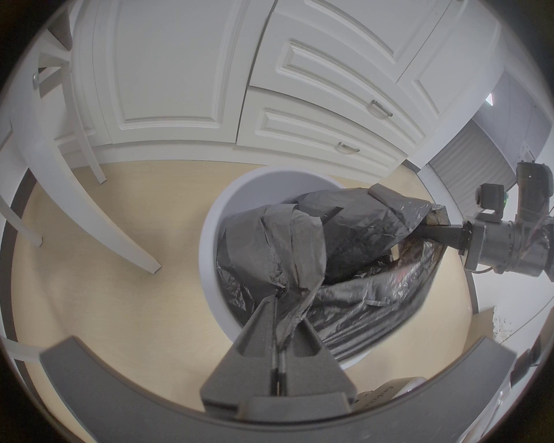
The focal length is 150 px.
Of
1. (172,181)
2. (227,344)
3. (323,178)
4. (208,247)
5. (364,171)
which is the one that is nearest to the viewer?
(208,247)

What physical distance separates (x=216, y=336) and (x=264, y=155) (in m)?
0.533

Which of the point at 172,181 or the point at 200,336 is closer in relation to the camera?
the point at 200,336

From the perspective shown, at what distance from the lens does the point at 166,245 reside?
0.988 feet

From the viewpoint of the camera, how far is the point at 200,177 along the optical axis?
42.6cm

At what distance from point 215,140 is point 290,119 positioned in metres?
0.231

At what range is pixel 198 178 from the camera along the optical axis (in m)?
0.422

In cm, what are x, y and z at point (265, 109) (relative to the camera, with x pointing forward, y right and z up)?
(34.1, -2.9, 29.9)

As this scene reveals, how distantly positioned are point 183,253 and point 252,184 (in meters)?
0.263

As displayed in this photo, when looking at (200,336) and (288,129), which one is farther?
(288,129)

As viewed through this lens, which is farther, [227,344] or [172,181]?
[172,181]

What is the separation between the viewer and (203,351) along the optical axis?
0.221 metres

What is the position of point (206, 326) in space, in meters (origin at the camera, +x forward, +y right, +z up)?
(0.251, -0.144, -0.214)

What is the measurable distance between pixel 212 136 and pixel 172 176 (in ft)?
0.565

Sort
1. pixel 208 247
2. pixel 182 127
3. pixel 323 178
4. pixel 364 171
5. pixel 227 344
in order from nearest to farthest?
pixel 208 247, pixel 323 178, pixel 227 344, pixel 182 127, pixel 364 171

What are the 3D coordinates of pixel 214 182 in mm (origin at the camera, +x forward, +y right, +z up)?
(435, -192, 123)

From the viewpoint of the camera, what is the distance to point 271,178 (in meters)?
0.181

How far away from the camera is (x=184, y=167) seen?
1.395 ft

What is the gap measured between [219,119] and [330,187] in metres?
0.351

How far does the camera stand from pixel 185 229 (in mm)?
336

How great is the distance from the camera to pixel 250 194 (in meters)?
0.173

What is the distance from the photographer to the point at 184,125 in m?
0.324

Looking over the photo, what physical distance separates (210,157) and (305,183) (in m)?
0.392
